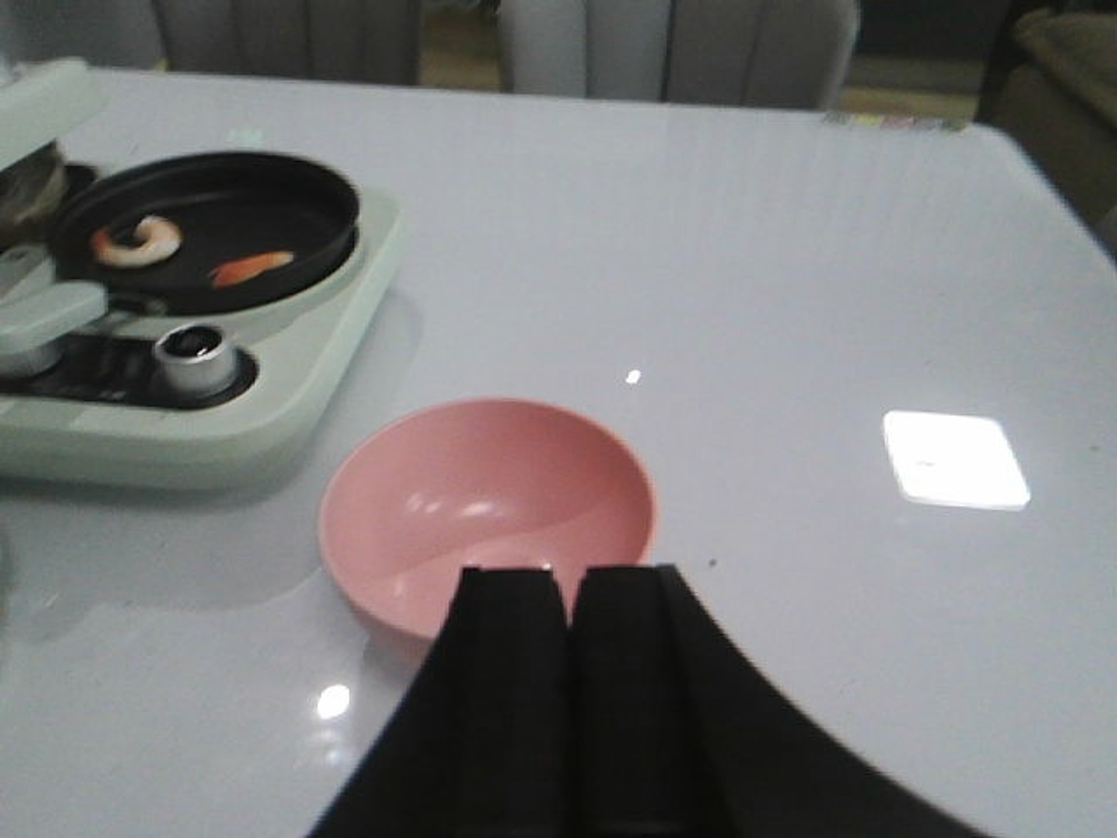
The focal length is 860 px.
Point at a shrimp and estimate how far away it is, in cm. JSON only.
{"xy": [157, 234], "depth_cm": 49.6}
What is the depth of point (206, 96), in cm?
86.5
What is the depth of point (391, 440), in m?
0.379
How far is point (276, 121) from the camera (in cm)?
81.9
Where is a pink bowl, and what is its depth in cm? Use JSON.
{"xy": [482, 480], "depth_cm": 40.4}
